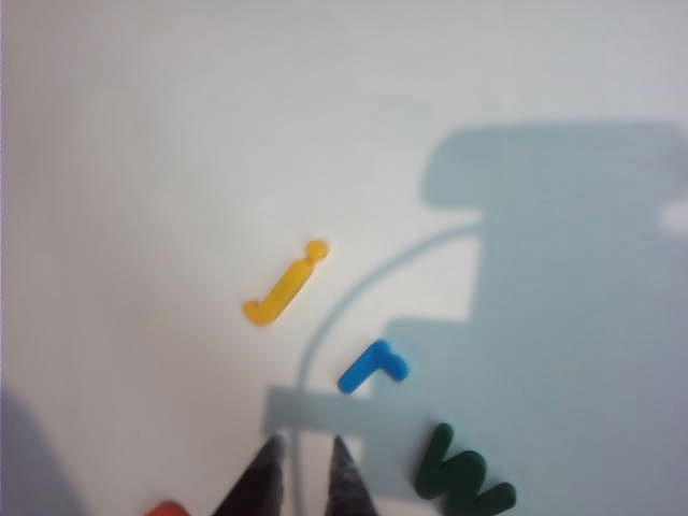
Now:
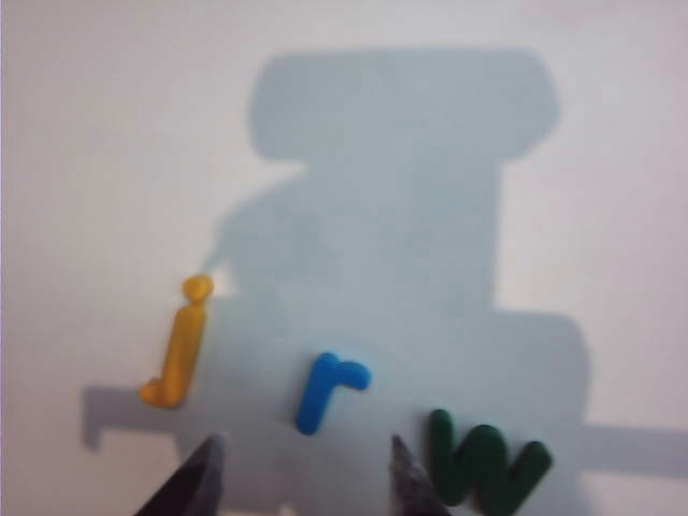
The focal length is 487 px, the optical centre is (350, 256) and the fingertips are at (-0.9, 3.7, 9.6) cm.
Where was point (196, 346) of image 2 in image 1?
[295, 292]
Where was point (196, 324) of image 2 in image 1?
[302, 276]
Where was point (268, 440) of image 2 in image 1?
[313, 385]
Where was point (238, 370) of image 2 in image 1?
[315, 323]
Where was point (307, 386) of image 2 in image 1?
[357, 359]
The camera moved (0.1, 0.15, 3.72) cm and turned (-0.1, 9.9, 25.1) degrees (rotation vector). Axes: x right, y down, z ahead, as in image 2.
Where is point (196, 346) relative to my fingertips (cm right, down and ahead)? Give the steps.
Same point in image 1: (295, 292)
Lens distortion: small
Corrected for the turn = (295, 292) rotated by (0.1, -9.9, -25.1) degrees = (231, 331)
Disparity in x = 231 − 196 = 35 px
Pixels from centre = 231 − 350 = -119 px
Depth = (focal length × move right − pixels from centre × move ahead) / disparity = (487 × 0.1 − (-119) × 3.72) / 35 = (48.7 − (-442.68)) / 35 = 491.38 / 35 = 14.0 cm
Right of the camera = (x − centre x) × depth / focal length = (196 − 350) × 14.0 / 487 = -4.4 cm
Down from the camera = (y − centre y) × depth / focal length = (346 − 256) × 14.0 / 487 = 2.6 cm
Offset = (right, down, depth) − fingertips = (-4.4, 2.6, 14.0) − (-0.9, 3.7, 9.6) = (-3.5, -1.1, 4.4) cm
Between the fingers? no
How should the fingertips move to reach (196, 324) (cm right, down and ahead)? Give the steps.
Same point in image 1: (302, 276)
Lens distortion: small
Corrected for the turn = (302, 276) rotated by (0.1, -9.9, -25.1) degrees = (231, 313)
Disparity in x = 231 − 196 = 35 px
Pixels from centre = 231 − 350 = -119 px
Depth = (focal length × move right − pixels from centre × move ahead) / disparity = (487 × 0.1 − (-119) × 3.72) / 35 = (48.7 − (-442.68)) / 35 = 491.38 / 35 = 14.0 cm
Right of the camera = (x − centre x) × depth / focal length = (196 − 350) × 14.0 / 487 = -4.4 cm
Down from the camera = (y − centre y) × depth / focal length = (324 − 256) × 14.0 / 487 = 2.0 cm
Offset = (right, down, depth) − fingertips = (-4.4, 2.0, 14.0) − (-0.9, 3.7, 9.6) = (-3.5, -1.7, 4.4) cm
Between the fingers? no
